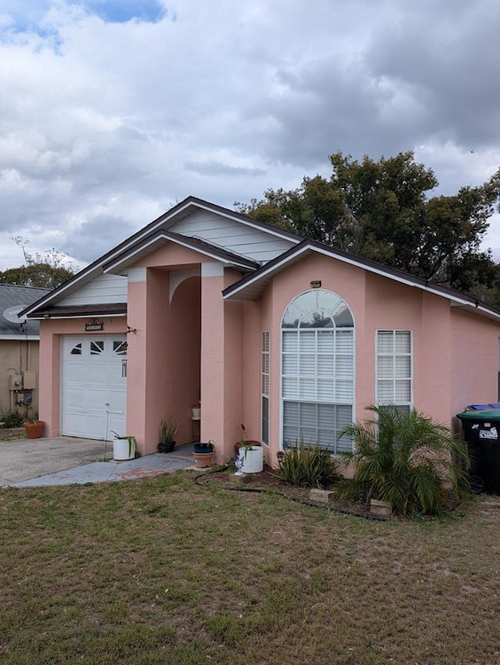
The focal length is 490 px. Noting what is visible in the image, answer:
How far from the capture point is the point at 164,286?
11.0 meters

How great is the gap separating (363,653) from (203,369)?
6.58 metres

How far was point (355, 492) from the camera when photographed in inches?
276

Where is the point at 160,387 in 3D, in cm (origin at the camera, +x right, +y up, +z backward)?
(-194, -118, -1068)

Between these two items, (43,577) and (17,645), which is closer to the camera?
(17,645)

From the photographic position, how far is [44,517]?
6493 mm

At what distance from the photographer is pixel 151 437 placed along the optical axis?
10416 mm

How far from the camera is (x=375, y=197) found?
25.0 metres

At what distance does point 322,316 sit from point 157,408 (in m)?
4.32

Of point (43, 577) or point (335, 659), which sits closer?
point (335, 659)

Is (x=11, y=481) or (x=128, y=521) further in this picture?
(x=11, y=481)

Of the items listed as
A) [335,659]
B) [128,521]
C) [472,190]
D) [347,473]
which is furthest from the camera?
[472,190]

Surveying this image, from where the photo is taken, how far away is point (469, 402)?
369 inches

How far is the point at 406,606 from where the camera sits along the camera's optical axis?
416 cm

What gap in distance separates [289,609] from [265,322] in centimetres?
598

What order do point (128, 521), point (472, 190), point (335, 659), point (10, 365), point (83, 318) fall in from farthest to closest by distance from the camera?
point (472, 190), point (10, 365), point (83, 318), point (128, 521), point (335, 659)

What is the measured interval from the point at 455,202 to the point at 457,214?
0.69 metres

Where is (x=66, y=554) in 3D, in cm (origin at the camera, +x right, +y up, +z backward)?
(-197, -238, -527)

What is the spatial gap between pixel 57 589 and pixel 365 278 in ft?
19.7

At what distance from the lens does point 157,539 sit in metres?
5.70

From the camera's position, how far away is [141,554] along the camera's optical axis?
5.26m

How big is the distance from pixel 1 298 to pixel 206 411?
11.4 m

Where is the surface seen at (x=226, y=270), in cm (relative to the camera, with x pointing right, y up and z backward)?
(-46, 121, -972)
